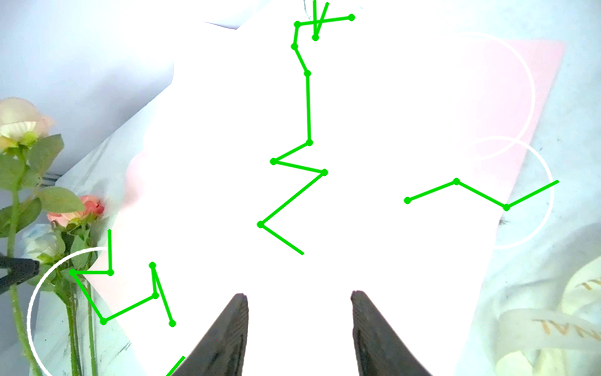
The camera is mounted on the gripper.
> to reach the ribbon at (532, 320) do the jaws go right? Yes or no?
yes
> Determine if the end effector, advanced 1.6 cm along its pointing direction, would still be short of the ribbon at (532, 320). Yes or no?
yes
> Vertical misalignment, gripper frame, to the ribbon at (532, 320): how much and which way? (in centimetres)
Shift 6.4 cm down to line up.
